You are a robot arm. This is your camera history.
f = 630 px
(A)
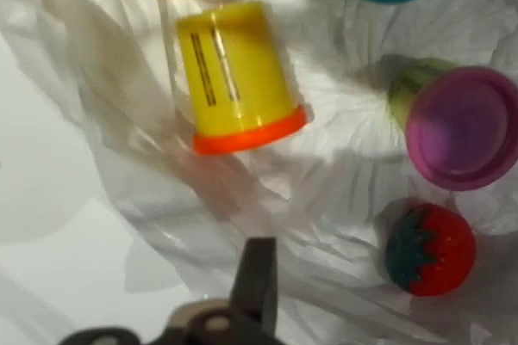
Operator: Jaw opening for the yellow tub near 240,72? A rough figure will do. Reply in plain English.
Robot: The real-world width of the yellow tub near 240,72 is close to 0.04 meters.
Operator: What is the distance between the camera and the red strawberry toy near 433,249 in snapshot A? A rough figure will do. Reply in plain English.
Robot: The distance from the camera to the red strawberry toy near 433,249 in snapshot A is 0.30 meters.
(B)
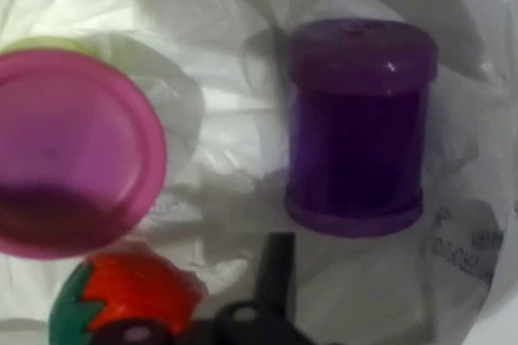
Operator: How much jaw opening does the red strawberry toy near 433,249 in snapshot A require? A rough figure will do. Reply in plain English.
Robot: The red strawberry toy near 433,249 in snapshot A has a width of 0.04 meters.
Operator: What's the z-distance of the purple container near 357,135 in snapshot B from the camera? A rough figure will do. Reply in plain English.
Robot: Along the camera's viewing axis, the purple container near 357,135 in snapshot B is 0.19 meters out.
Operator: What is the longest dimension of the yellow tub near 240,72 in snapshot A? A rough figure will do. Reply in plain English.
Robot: At full length, the yellow tub near 240,72 in snapshot A measures close to 0.06 meters.
